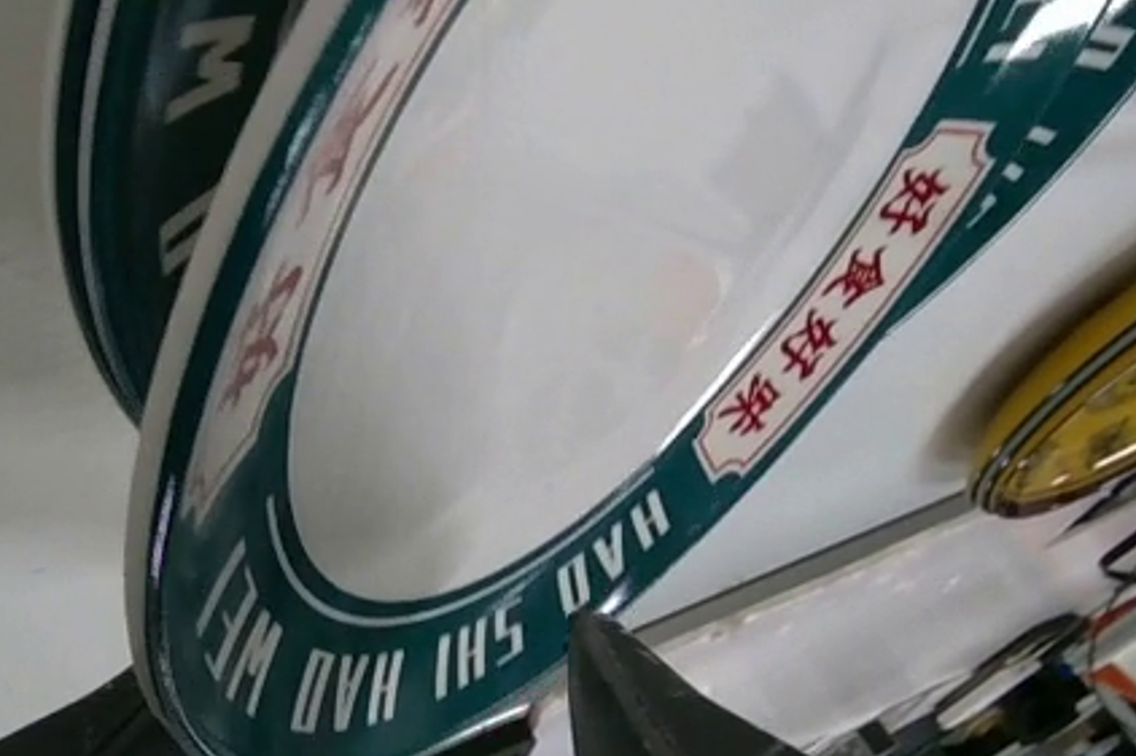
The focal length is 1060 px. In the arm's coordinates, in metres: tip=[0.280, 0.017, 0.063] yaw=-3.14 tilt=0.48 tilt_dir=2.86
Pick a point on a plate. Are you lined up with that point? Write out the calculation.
Plate: pixel (507, 380)
Going straight down, the gripper lands at: (378, 583)
Offset right in the image ≈ 0.037 m
Offset up in the image ≈ -0.007 m, after correcting for the viewing angle (in raw pixels, the point is above the landing spot)
Image right, in the arm's axes = (cos(yaw), sin(yaw)) = (cos(-3.14), sin(-3.14)) = (-1.000, -0.002)
Image up, in the arm's axes = (-sin(yaw), cos(yaw)) = (0.002, -1.000)
Move = offset right * image right + offset up * image up = 0.037 * (-1.000, -0.002) + (-0.007) * (0.002, -1.000) = (-0.037, 0.007) m
New position = tip + move = (0.280, 0.017) + (-0.037, 0.007) = (0.243, 0.024) m
Distance to move = sqrt((-0.037)^2 + 0.007^2) = 0.038 m
Lined up (within 0.02 m)? 0.038 >= 0.02, so no
